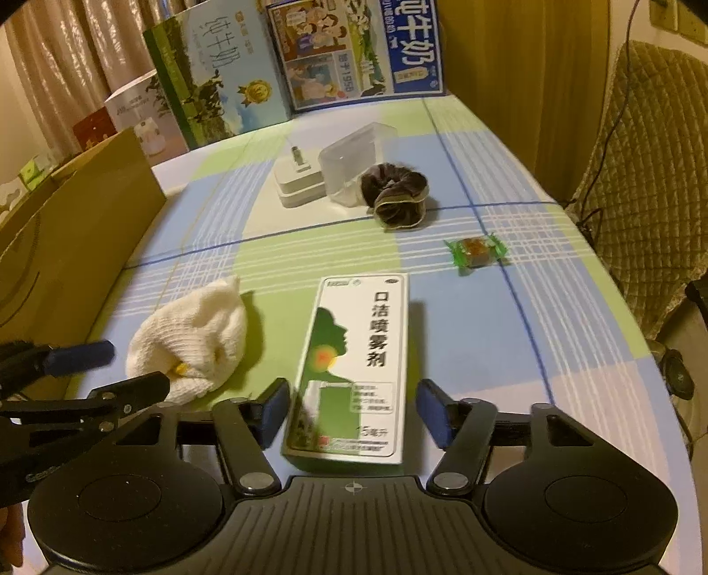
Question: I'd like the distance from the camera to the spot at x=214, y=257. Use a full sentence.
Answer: From where the picture was taken, the spot at x=214, y=257 is about 301 millimeters away.

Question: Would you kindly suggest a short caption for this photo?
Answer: Robot gripper reaching over a cluttered table

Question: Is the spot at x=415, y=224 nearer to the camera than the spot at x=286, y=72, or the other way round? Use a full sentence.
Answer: In the depth comparison of the spot at x=286, y=72 and the spot at x=415, y=224, the closer one is the spot at x=415, y=224.

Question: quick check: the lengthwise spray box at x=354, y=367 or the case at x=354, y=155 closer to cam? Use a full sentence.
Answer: When the lengthwise spray box at x=354, y=367 and the case at x=354, y=155 are compared by distance to the camera, the closer is the lengthwise spray box.

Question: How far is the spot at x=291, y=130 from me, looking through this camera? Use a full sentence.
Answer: The camera is separated from the spot at x=291, y=130 by 484 millimeters.

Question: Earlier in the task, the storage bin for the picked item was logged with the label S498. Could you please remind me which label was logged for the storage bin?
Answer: S498

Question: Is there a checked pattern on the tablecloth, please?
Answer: Yes, the tablecloth has a checked pattern.

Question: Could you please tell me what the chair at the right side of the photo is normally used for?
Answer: Sitting on

